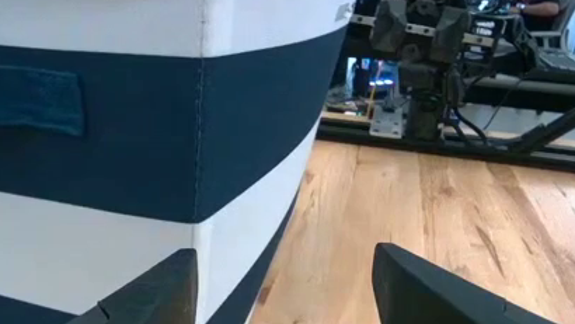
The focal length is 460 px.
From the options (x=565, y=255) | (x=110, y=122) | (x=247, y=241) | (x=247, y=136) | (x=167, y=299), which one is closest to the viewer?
(x=167, y=299)

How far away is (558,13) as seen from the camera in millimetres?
3504

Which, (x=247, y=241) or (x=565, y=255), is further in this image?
(x=565, y=255)

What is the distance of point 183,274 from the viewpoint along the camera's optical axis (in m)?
0.088

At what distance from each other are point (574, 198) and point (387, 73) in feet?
1.045

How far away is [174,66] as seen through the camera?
0.491 ft

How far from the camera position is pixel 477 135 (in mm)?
777

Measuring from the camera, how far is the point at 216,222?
0.633ft

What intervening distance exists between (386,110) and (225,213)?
63.3cm

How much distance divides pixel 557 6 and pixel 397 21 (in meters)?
3.475

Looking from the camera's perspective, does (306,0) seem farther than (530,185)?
No

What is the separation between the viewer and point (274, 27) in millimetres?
190

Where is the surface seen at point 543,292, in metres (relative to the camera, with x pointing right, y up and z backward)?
(0.232, -0.120, -0.429)

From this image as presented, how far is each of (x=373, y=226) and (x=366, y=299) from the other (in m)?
0.133

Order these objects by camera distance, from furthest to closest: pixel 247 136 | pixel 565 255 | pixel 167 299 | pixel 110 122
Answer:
pixel 565 255
pixel 247 136
pixel 110 122
pixel 167 299

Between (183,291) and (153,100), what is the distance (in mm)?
86

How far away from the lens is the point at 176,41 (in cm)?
14.6

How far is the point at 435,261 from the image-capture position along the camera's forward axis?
459mm

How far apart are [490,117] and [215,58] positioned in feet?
2.981

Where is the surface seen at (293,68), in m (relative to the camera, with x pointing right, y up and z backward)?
(0.003, 0.047, -0.234)

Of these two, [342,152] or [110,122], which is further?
[342,152]

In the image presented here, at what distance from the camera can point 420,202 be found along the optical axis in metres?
0.581

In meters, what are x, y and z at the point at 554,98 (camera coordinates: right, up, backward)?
(0.528, 0.123, -0.963)
